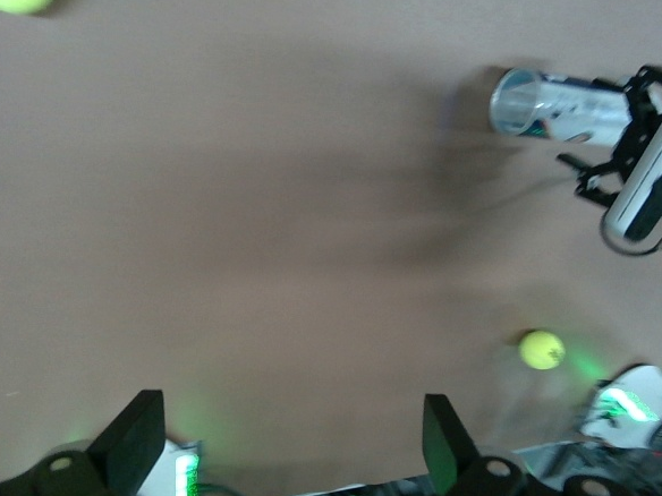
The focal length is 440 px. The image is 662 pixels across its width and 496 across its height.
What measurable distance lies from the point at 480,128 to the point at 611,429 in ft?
2.702

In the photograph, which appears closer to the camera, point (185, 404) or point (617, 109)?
point (617, 109)

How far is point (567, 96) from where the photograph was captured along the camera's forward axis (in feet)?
1.640

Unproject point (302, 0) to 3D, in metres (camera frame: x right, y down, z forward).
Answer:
(-0.029, -0.245, 0.433)

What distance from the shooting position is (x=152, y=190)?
47.7 cm

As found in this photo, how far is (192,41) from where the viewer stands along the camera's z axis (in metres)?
0.421

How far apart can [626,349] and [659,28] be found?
0.652 m

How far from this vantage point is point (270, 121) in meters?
0.481

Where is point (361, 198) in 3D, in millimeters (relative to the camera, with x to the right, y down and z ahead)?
(38, -63, 562)

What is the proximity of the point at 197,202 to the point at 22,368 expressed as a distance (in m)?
0.310

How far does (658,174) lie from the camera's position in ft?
1.299

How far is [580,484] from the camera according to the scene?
10.0 centimetres

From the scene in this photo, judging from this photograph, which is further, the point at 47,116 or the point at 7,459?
the point at 7,459

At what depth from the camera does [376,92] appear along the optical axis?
50.1cm

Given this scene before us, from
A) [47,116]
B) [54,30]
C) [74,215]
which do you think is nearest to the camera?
[54,30]

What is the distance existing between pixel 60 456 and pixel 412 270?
1.882 ft

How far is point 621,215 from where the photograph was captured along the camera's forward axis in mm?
424

